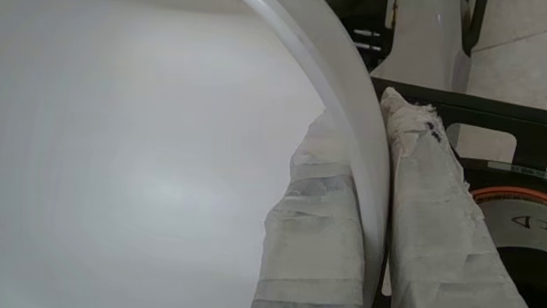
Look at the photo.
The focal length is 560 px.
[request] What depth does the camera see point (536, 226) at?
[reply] 21.9 cm
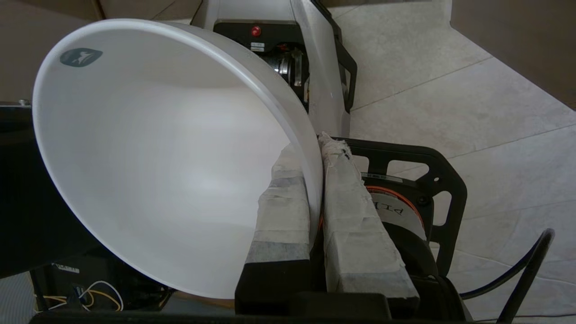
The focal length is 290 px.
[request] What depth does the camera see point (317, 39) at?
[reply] 80.6 cm
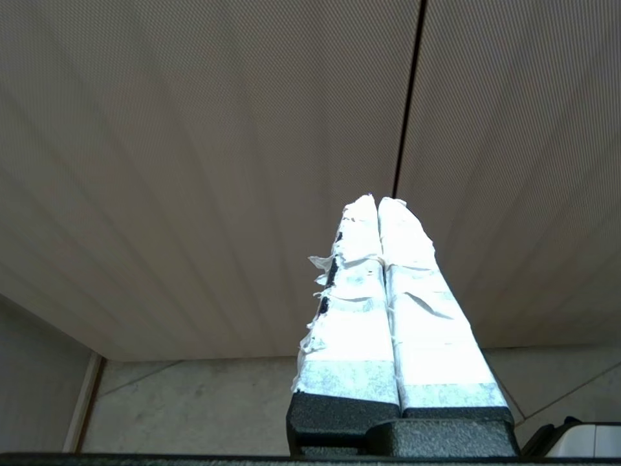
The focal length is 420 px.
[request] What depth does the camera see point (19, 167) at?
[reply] 30.0 cm
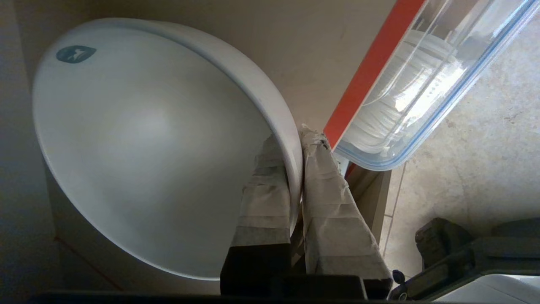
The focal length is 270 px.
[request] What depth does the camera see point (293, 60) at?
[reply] 11.7 cm
